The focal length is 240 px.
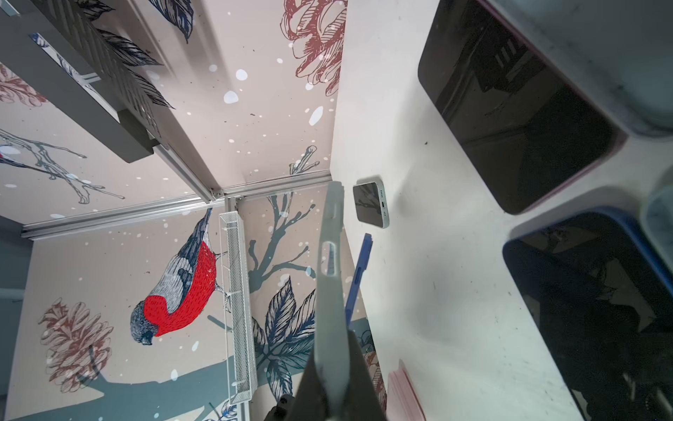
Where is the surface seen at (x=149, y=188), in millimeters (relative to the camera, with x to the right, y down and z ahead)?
(-559, -61, 703)

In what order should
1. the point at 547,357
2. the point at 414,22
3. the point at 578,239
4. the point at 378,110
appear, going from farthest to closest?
the point at 378,110
the point at 414,22
the point at 547,357
the point at 578,239

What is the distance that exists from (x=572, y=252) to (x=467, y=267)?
0.098 meters

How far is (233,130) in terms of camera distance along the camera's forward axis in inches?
23.41

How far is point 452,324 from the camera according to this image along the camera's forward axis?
0.257 metres

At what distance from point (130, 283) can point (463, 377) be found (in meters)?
0.877

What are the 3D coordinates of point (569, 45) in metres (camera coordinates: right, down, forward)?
(0.110, -0.073, 0.112)

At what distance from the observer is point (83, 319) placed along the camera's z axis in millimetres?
666

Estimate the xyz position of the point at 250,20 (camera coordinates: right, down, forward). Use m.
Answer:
(-0.144, -0.296, 0.393)

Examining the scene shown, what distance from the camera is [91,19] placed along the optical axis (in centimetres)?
34.6

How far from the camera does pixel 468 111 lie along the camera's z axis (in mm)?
172

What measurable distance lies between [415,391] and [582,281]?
37.4 cm

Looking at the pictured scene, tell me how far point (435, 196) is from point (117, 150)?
1.438 feet

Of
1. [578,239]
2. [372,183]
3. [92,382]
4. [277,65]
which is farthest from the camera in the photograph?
[92,382]

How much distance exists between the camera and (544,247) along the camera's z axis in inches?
5.38

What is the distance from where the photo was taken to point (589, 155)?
11.0cm

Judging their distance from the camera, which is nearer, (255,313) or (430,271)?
(430,271)

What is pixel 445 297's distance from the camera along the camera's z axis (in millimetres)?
261

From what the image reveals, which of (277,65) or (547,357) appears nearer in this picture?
(547,357)

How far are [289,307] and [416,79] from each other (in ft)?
2.198

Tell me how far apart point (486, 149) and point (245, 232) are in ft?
2.481

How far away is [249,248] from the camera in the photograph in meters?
0.776

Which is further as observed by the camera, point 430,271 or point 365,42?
point 365,42
